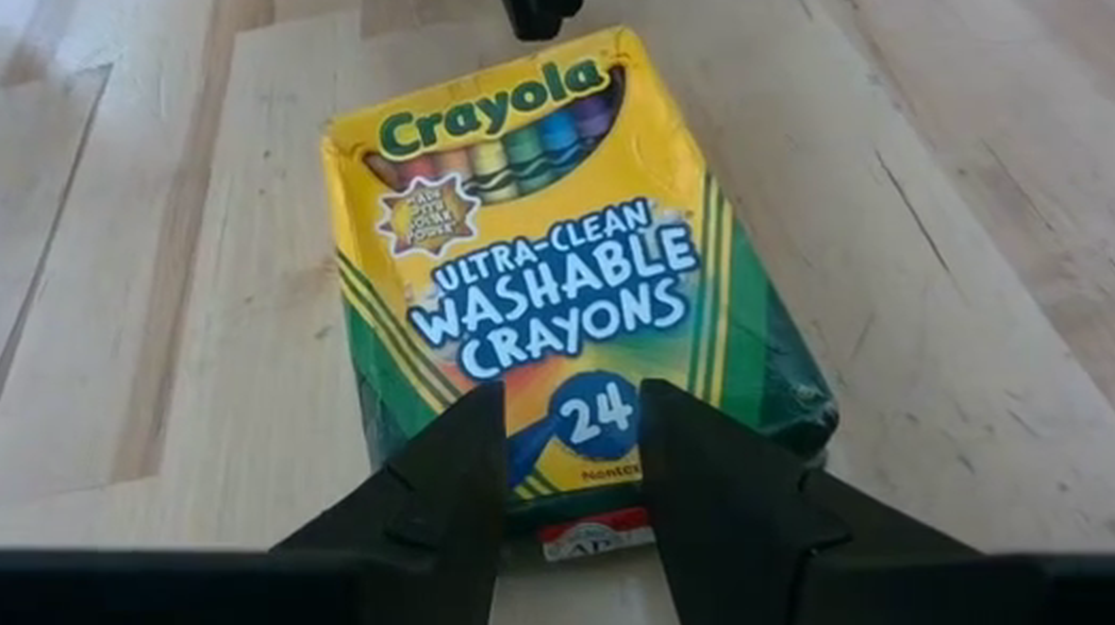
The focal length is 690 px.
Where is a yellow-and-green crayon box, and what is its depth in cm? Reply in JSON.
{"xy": [552, 266], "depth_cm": 12.8}
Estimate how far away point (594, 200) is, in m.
0.134
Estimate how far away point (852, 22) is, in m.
0.188
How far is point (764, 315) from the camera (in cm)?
11.6
